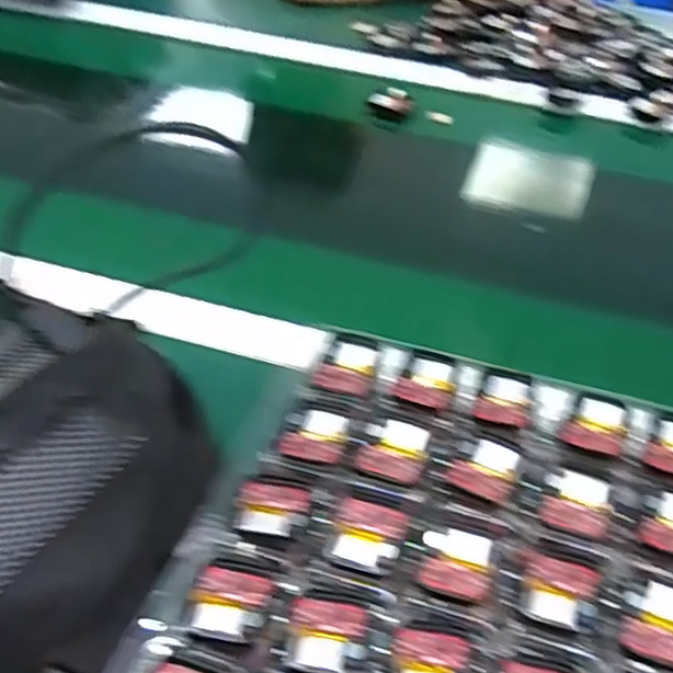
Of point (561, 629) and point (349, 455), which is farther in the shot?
point (349, 455)

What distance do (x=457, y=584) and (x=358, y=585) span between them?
47mm

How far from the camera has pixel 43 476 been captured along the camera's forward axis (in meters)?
0.378

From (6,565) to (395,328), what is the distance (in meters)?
0.323

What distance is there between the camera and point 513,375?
1.453ft

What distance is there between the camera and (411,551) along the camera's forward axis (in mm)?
362

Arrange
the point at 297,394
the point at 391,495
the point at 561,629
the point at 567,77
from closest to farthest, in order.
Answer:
1. the point at 561,629
2. the point at 391,495
3. the point at 297,394
4. the point at 567,77

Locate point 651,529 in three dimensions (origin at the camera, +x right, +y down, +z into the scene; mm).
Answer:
(160, 98, 366)

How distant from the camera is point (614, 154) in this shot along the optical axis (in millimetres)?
784

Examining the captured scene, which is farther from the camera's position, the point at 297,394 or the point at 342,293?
the point at 342,293

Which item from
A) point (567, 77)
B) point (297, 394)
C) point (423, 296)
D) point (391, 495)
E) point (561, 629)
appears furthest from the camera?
point (567, 77)

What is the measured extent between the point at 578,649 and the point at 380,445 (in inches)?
5.77

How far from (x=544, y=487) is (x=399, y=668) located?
128 mm

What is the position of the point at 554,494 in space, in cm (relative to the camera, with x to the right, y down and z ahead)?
(11.4, 8.3, 38.4)

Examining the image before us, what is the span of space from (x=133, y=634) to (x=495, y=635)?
163 millimetres

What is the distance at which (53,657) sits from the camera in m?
0.357

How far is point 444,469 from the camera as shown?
0.396 meters

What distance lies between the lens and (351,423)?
1.381 ft

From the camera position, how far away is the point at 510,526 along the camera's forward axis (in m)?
0.373

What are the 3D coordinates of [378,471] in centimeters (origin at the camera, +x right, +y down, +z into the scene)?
(2.3, 7.3, 39.8)

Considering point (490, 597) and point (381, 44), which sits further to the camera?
point (381, 44)

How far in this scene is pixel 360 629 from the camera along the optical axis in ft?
1.081

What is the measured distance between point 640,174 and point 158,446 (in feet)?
1.878
